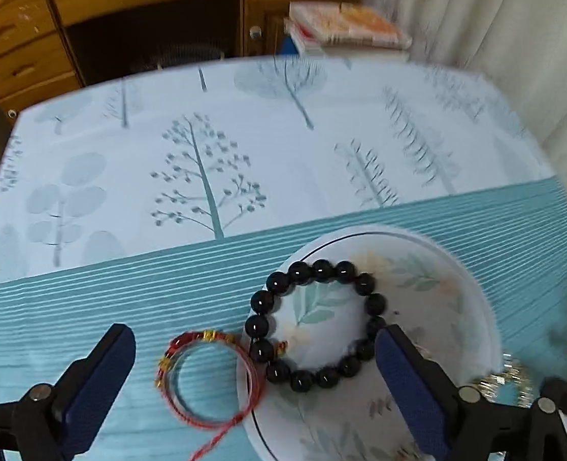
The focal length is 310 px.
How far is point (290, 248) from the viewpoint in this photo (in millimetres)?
216

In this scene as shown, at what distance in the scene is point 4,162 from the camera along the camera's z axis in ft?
0.734

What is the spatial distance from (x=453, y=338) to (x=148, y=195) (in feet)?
0.841

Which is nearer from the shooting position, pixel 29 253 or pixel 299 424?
pixel 299 424

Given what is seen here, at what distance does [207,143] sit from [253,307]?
0.471 feet

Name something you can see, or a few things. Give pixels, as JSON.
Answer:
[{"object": "red cord bracelet", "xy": [210, 382]}]

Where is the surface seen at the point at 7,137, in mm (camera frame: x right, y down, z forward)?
(-990, -359, 769)

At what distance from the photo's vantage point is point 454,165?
10.84 inches

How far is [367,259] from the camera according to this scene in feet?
0.718

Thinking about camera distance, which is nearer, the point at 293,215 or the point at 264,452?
the point at 264,452

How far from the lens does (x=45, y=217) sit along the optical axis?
0.671 ft

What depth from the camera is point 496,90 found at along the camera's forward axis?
1.218 ft

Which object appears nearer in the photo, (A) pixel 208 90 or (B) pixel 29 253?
(B) pixel 29 253

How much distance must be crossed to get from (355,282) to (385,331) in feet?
0.339

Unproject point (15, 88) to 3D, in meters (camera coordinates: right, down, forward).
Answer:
(-0.809, -0.461, 0.620)

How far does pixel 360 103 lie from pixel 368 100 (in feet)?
0.047

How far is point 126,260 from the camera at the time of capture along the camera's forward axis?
0.651 feet

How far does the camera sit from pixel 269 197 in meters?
0.233
